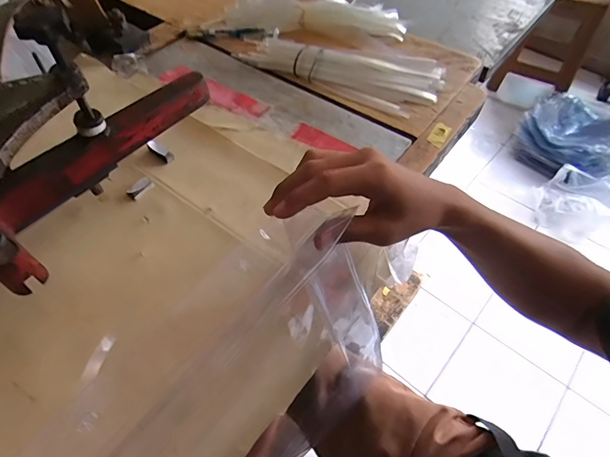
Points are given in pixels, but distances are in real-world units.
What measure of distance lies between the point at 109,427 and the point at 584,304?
42.0cm

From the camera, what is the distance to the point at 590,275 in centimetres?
36.8

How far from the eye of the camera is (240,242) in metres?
0.373

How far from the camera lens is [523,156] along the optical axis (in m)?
1.959

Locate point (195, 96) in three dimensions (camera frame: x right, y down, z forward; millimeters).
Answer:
(-119, -142, 421)

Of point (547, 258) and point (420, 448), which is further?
point (420, 448)

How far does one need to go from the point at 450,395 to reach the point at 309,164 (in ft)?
4.554

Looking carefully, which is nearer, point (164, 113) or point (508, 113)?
point (164, 113)

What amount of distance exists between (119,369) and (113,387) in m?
0.013

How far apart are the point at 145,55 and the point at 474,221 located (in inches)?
20.98

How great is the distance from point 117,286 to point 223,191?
139 millimetres

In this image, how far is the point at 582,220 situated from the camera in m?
1.574

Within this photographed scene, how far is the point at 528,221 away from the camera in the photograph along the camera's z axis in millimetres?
1778

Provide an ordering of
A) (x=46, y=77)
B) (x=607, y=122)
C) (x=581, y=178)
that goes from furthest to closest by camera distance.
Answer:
(x=607, y=122) → (x=581, y=178) → (x=46, y=77)

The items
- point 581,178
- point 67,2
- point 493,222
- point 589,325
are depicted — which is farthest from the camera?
point 581,178

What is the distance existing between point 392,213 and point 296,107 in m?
0.275

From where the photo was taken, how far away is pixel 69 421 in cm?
27.0

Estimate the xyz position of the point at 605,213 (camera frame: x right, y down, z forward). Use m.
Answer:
(1.181, -0.060, 1.535)

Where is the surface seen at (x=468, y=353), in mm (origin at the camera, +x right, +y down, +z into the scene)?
(582, 447, 1392)

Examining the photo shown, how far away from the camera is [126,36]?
0.593 metres

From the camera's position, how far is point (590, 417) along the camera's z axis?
4.046ft

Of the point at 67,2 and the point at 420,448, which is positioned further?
the point at 67,2

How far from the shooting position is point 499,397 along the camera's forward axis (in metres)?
1.360
